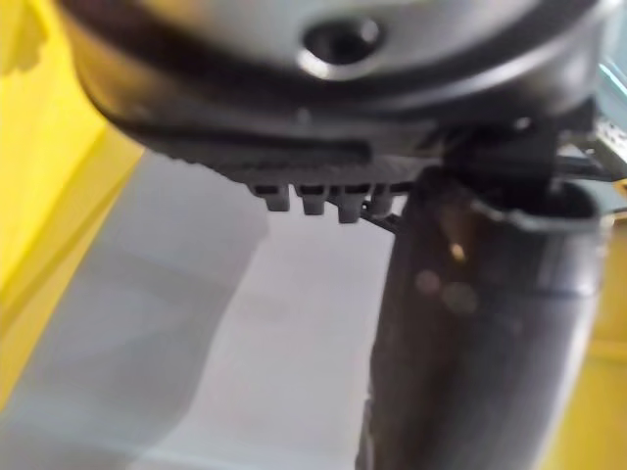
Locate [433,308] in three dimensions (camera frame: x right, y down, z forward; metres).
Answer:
(0.019, 0.010, 0.052)

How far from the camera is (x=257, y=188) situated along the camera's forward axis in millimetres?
90

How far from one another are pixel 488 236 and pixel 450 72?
0.025 m

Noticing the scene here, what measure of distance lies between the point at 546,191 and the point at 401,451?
5.9cm

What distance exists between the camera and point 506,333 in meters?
0.046

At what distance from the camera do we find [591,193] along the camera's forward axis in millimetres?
48

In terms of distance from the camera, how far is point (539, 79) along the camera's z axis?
0.042 meters

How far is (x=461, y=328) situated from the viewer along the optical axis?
4.8 cm

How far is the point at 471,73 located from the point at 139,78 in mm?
49

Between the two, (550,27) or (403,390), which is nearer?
(550,27)

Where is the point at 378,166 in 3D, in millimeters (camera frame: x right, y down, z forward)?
(11, -17, 61)

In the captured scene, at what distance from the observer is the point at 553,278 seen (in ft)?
0.139

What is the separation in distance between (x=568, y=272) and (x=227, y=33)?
59mm

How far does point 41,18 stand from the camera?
0.736ft

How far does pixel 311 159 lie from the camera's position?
6.0cm

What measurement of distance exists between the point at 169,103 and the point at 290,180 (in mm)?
33

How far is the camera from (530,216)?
4.4cm

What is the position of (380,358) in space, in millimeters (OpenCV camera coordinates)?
(13, 25, 68)

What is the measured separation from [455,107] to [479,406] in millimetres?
49
